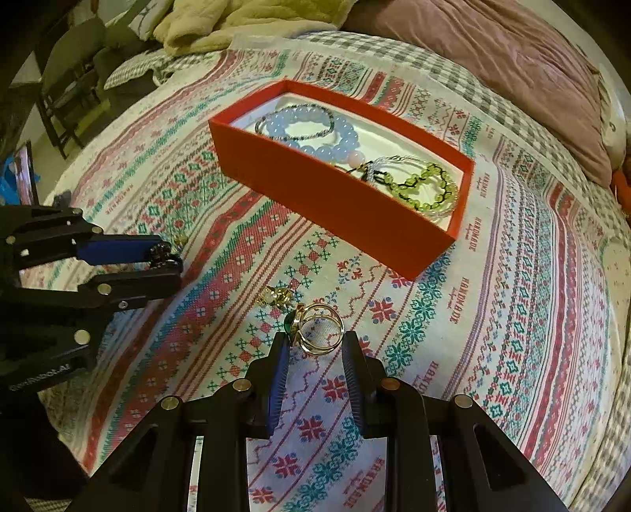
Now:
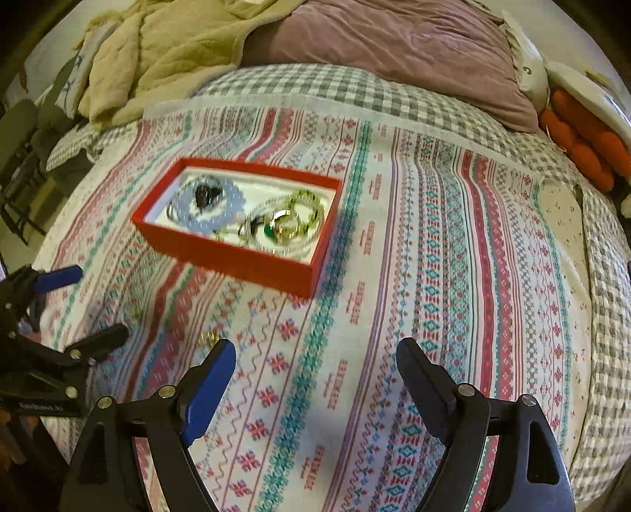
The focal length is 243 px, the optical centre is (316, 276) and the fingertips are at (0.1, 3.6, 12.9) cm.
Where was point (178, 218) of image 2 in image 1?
[270, 136]
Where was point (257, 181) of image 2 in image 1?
[374, 130]
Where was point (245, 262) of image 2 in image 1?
[357, 209]
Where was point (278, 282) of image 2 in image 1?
[389, 248]
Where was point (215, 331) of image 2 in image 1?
[288, 290]
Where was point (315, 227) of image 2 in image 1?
[449, 200]
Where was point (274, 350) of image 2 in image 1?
[359, 331]
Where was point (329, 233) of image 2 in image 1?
[460, 211]
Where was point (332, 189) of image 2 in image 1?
[460, 169]
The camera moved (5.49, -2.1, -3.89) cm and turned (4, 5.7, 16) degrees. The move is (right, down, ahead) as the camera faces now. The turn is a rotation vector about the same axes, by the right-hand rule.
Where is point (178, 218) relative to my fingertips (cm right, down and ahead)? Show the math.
Same point in image 1: (270, 136)
Lens distortion: too large to triangulate
Depth by eye ≈ 19.0 cm
Right of the camera ≈ -12.6 cm
Down from the camera ≈ -5.3 cm
From the fingertips = (right, down, depth) − fingertips = (-12.6, -5.3, 19.0) − (0.1, 3.6, 12.9) = (-12.7, -8.9, 6.1) cm
Would the fingertips close on that exact spot? no
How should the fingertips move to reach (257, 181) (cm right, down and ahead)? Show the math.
Same point in image 1: (374, 130)
Lens distortion: too large to triangulate
Depth by eye ≈ 21.1 cm
Right of the camera ≈ -5.6 cm
Down from the camera ≈ -9.0 cm
From the fingertips = (right, down, depth) − fingertips = (-5.6, -9.0, 21.1) − (0.1, 3.6, 12.9) = (-5.7, -12.6, 8.2) cm
Would the fingertips close on that exact spot? no
